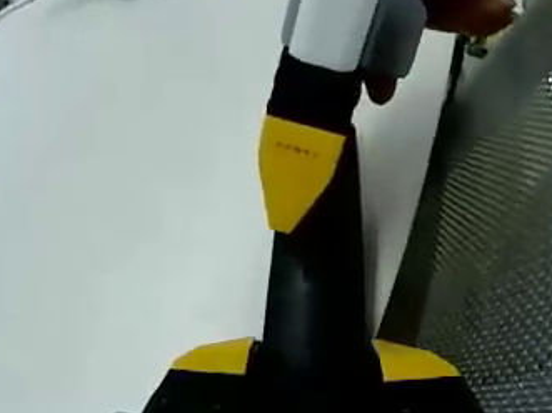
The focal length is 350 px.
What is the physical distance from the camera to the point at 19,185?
0.205 metres

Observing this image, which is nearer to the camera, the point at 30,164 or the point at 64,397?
the point at 64,397

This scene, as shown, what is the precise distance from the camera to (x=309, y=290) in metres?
0.118

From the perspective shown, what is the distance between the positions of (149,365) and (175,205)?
0.083 meters

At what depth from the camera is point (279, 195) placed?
11.6 cm

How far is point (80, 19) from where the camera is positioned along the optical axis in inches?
15.85

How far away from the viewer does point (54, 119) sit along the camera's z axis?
0.248m

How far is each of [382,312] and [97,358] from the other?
12.5 cm

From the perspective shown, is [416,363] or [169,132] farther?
[169,132]

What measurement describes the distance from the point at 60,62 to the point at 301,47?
0.361m

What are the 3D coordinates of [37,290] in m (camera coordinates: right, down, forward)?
(-0.129, 0.049, 0.155)

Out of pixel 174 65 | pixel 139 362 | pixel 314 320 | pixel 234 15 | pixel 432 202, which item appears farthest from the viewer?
pixel 234 15

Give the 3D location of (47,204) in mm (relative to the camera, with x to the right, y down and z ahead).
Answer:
(-147, 3, 192)

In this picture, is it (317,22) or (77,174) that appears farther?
(77,174)

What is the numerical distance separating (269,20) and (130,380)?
0.316 metres

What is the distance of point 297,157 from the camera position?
108 mm

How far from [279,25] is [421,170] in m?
0.211

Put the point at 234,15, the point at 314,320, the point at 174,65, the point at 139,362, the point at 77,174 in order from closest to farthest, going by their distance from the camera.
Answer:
the point at 314,320
the point at 139,362
the point at 77,174
the point at 174,65
the point at 234,15

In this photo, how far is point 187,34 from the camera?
31.0 centimetres

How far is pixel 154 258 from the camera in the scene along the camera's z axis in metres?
0.162

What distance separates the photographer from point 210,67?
0.860ft

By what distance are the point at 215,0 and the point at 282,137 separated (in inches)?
13.71

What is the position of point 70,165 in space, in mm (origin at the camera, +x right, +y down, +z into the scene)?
(-141, -23, 211)
